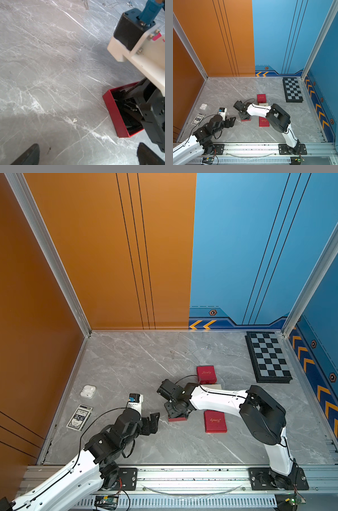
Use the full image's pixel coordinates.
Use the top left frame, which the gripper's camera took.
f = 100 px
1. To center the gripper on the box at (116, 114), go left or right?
Right.
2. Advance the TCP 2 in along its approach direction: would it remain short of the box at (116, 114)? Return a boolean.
True
